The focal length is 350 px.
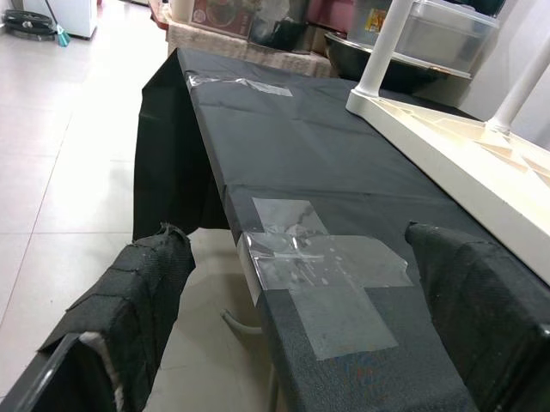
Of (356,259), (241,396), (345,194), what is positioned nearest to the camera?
(356,259)

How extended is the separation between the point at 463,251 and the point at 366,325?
5.70 inches

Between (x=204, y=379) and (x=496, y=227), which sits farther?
(x=204, y=379)

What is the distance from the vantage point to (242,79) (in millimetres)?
626

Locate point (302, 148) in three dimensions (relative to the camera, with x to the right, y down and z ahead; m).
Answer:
(0.029, -0.068, 0.428)

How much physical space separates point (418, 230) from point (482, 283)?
31 millimetres

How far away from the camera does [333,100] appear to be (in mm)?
676

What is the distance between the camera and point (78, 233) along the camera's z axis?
1129 mm

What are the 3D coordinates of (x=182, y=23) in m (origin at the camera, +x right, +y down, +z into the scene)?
(-0.277, -0.528, 1.021)

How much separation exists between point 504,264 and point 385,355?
0.143m

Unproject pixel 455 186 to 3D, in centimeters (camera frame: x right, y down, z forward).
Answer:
(21.9, -2.2, 43.2)

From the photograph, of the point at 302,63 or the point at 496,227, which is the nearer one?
the point at 496,227

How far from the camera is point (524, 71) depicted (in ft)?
2.200

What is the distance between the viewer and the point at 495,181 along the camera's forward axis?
422 mm

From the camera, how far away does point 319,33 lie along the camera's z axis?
4.015 ft

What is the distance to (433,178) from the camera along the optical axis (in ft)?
1.530

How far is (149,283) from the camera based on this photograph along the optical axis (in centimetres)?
7.4

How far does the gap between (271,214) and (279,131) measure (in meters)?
0.196

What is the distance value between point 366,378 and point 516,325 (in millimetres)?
133

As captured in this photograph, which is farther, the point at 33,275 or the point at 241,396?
the point at 33,275

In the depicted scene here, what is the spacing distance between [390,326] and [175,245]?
0.168 metres

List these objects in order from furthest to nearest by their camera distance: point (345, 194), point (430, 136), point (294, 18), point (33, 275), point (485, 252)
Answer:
1. point (294, 18)
2. point (33, 275)
3. point (430, 136)
4. point (345, 194)
5. point (485, 252)

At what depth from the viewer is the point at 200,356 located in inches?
34.80
